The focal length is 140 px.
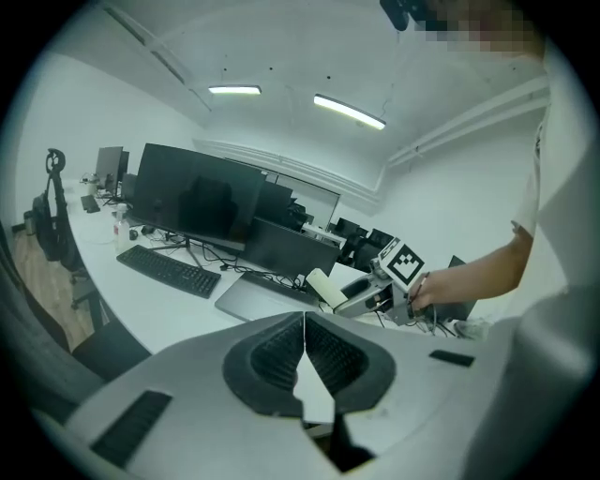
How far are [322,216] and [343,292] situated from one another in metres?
3.536

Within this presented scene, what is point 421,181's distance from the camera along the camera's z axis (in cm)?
197.6

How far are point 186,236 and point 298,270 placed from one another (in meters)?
0.572

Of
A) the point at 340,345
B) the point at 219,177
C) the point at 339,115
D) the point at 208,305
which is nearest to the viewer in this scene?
the point at 340,345

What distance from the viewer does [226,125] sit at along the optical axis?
3062 millimetres

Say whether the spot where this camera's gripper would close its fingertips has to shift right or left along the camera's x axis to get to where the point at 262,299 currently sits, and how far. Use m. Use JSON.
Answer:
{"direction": "left", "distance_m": 0.155}

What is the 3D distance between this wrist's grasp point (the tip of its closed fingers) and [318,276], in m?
0.159

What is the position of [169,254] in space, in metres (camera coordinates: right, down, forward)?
(-0.607, 0.069, 0.510)

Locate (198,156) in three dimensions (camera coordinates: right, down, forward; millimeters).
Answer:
(-425, -346, 459)

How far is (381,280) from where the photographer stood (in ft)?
0.781

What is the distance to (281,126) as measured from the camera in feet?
9.692

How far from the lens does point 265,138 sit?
3062 mm

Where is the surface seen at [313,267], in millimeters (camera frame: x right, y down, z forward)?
(64, 146, 722)

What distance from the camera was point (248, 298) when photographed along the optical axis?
1.565 ft

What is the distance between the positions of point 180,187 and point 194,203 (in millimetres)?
98

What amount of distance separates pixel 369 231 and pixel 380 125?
7.877ft

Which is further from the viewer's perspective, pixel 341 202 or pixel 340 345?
pixel 341 202

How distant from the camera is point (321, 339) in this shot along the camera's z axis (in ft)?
0.263

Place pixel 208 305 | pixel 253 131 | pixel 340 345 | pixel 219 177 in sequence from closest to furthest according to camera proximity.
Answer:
pixel 340 345, pixel 208 305, pixel 219 177, pixel 253 131

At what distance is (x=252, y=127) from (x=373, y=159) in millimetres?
3174

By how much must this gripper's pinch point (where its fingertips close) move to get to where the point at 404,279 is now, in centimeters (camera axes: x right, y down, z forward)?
(16.6, 1.5, 9.3)

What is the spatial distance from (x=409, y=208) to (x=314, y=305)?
8.533 ft

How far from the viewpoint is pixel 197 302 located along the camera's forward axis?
38.0 cm

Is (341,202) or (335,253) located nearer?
(335,253)

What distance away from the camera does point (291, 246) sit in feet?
2.310

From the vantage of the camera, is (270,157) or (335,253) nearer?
(335,253)

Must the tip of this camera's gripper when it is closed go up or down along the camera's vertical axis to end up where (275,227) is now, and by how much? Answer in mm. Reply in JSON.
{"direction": "up", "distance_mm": 114}
